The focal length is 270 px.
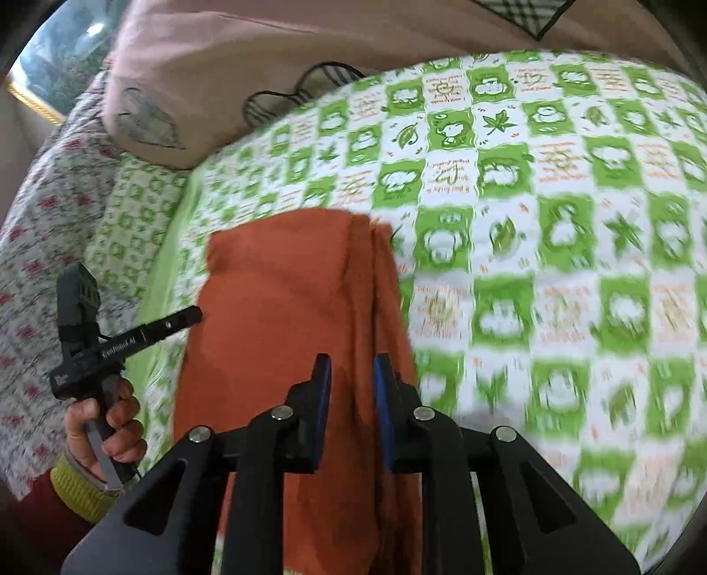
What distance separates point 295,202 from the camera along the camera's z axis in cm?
22.6

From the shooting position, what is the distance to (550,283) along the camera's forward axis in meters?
0.112

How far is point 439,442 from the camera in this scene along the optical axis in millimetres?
65

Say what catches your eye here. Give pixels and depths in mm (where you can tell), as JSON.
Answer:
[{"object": "floral cover", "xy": [40, 248]}, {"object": "garment", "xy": [283, 301], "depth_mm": 177}]

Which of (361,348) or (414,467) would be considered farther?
(361,348)

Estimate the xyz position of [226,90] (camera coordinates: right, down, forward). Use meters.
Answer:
(-0.159, -0.254, 0.245)

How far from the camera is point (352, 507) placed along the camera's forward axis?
10.9 centimetres

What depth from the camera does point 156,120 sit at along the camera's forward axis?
0.295m

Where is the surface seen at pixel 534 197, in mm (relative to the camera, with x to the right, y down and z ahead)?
(102, -52, 119)

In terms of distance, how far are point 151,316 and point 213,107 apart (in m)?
0.366

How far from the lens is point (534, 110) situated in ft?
0.396

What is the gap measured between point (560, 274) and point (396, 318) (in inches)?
3.79

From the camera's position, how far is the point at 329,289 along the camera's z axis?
16.3 cm

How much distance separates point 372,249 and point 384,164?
0.069 m

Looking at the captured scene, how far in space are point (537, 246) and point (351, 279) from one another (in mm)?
109

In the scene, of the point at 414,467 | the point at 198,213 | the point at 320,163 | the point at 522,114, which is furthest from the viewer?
the point at 198,213

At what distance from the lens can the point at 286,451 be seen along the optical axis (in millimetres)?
66

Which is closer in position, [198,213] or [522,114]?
[522,114]
